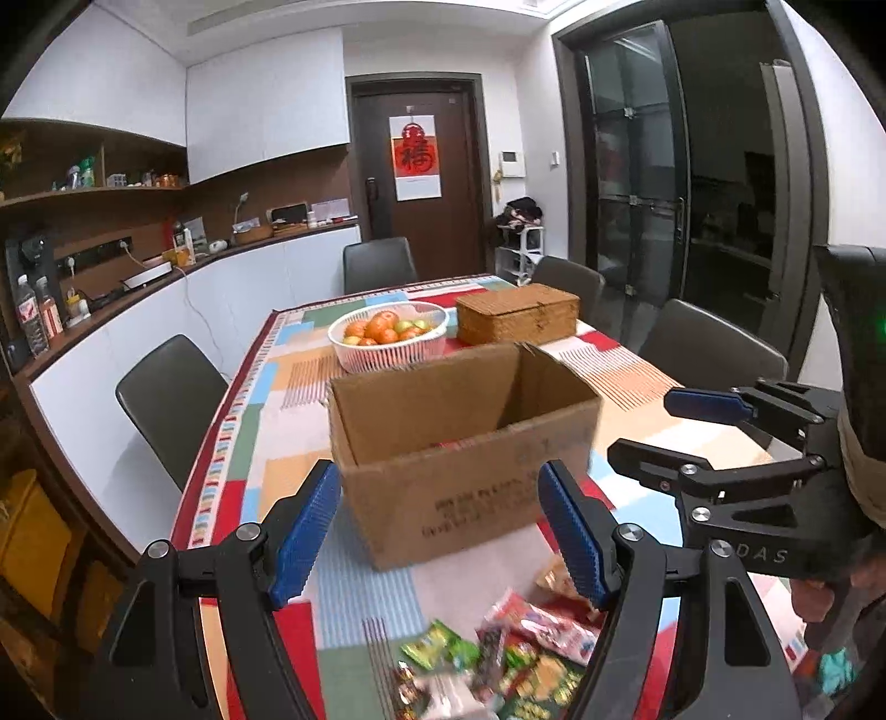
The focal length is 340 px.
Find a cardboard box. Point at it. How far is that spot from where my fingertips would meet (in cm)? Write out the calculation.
Where the fingertips would meet: at (438, 465), depth ≈ 13.1 cm
Cardboard box: at (465, 443), depth ≈ 24.4 cm
Forward = object depth - fingertip depth = 24.4 - 13.1 = 11.3 cm
Right of the fingertips ≈ 2.0 cm
Down from the fingertips ≈ 1.3 cm
Straight-line distance = sqrt(forward^2 + right^2 + down^2) = sqrt(11.3^2 + 2.0^2 + 1.3^2) = 11.5 cm
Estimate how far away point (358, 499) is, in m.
0.24
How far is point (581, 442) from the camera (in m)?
0.29
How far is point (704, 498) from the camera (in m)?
0.08
